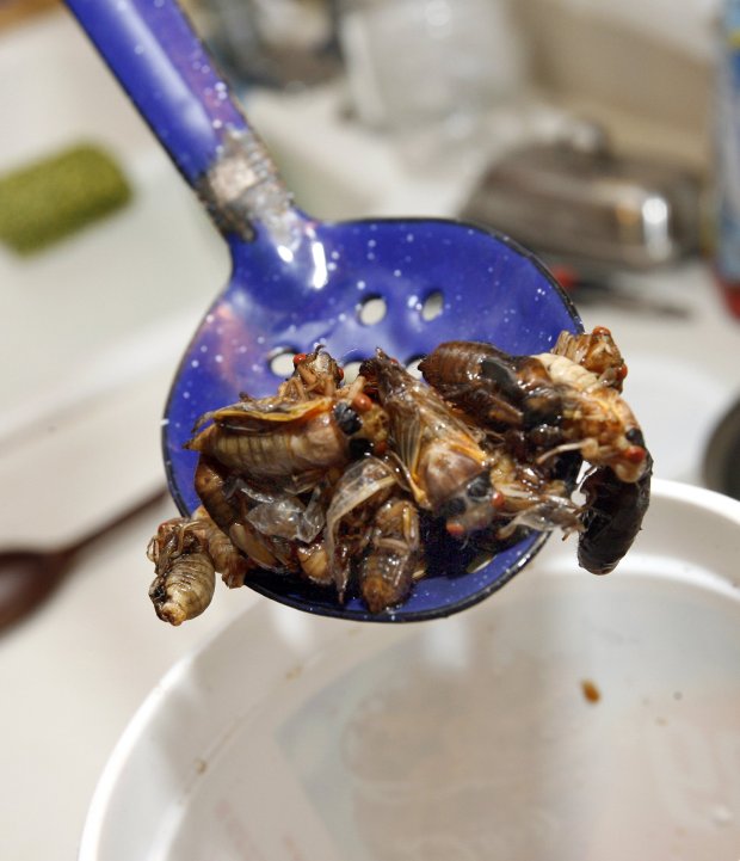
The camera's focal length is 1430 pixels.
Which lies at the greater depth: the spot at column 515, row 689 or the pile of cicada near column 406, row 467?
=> the spot at column 515, row 689
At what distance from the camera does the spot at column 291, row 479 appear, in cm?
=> 22.9 centimeters
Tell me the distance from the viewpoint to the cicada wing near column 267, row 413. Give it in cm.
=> 22.4 centimeters
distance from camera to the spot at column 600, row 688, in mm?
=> 283 millimeters
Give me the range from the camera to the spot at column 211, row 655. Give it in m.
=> 0.250 meters
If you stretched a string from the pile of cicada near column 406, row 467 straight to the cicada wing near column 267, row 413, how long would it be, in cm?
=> 2.3 centimeters
